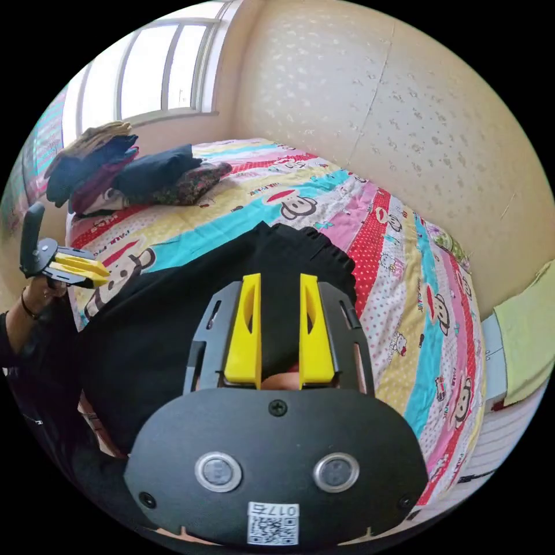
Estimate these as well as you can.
Q1. Which of these two is further from the camera: point (x=351, y=403), point (x=250, y=201)?
A1. point (x=250, y=201)

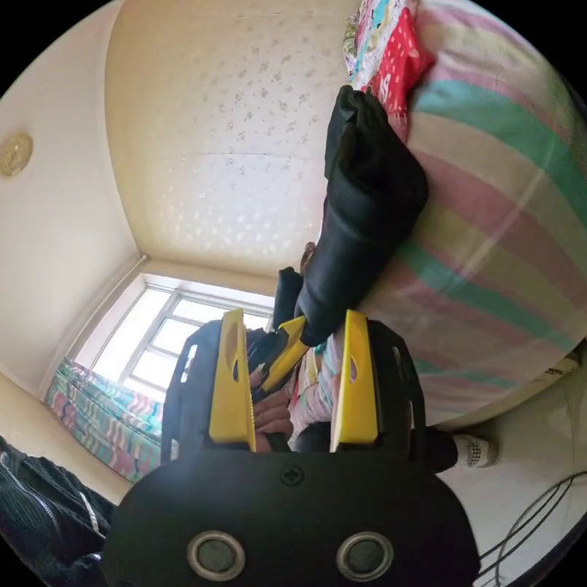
Q2. Which of these two is further from the camera: point (x=128, y=260), point (x=222, y=464)?
A2. point (x=128, y=260)

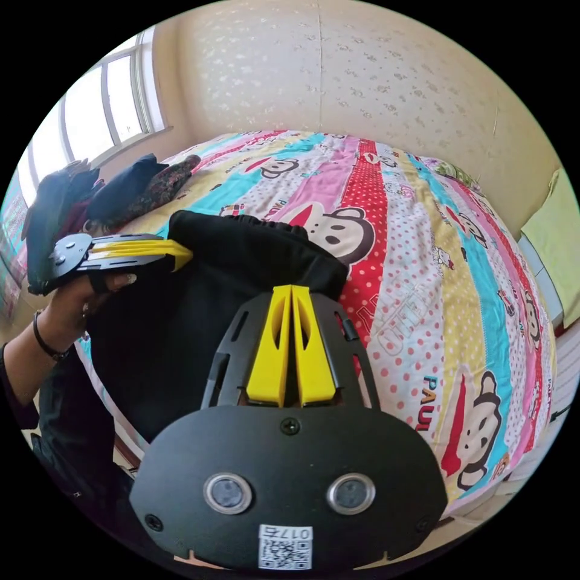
Q3. Which of these two is further from the camera: point (x=315, y=182), point (x=370, y=171)?
A3. point (x=370, y=171)

